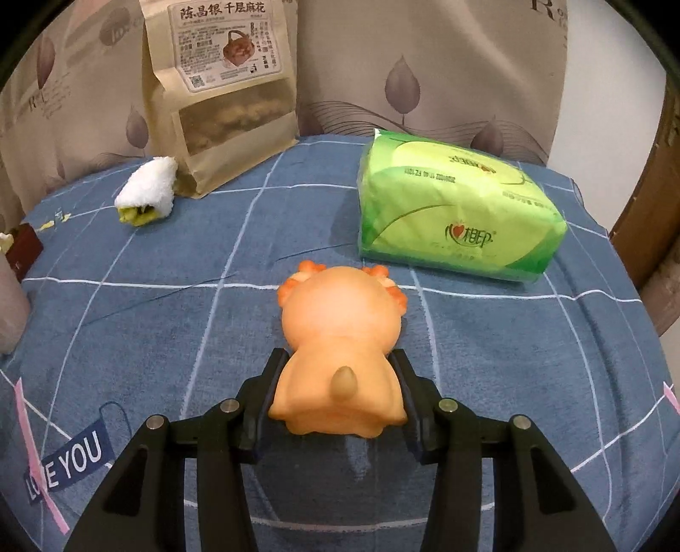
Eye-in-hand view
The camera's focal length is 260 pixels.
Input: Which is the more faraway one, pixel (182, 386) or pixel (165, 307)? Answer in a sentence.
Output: In terms of distance to the camera, between pixel (182, 386) and pixel (165, 307) the larger belongs to pixel (165, 307).
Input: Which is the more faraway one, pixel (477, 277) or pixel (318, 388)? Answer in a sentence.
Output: In terms of distance to the camera, between pixel (477, 277) and pixel (318, 388) the larger belongs to pixel (477, 277).
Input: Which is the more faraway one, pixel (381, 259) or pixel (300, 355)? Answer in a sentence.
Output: In terms of distance to the camera, between pixel (381, 259) and pixel (300, 355) the larger belongs to pixel (381, 259).
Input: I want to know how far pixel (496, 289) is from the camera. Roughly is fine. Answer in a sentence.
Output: The depth of pixel (496, 289) is 16 cm.
